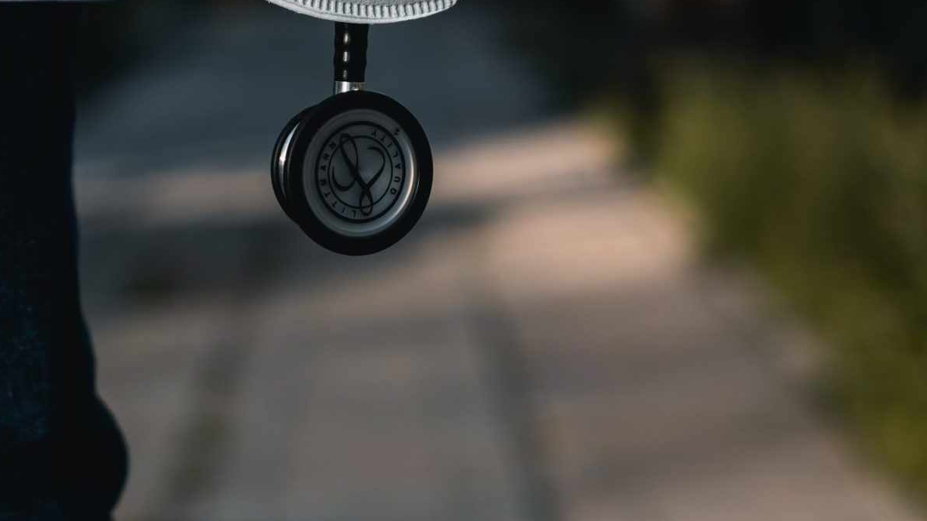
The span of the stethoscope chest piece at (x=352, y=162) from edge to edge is 4.4 cm.
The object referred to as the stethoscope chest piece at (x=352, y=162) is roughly 6.3 cm long.
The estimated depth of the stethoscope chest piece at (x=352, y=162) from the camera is 74.9 cm.
